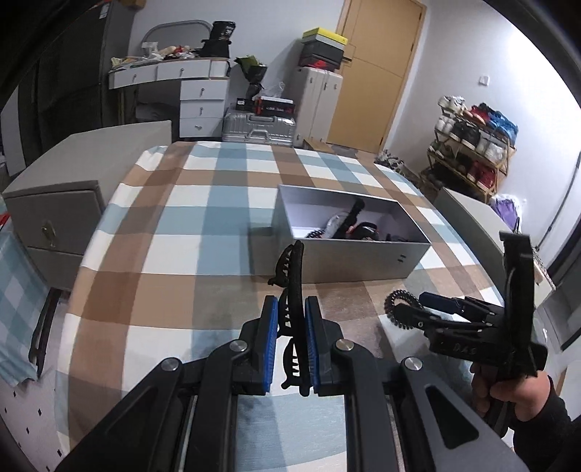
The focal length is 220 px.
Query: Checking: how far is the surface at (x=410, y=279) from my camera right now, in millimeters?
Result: Around 280 millimeters.
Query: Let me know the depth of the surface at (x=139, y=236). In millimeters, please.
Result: Around 234 millimeters.
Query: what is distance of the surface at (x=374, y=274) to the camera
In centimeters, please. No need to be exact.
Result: Around 25 centimeters.
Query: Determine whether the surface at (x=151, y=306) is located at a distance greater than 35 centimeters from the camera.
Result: No.
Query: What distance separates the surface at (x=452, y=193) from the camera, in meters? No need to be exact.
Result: Around 0.49 meters.
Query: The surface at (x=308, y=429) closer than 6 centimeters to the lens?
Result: No.
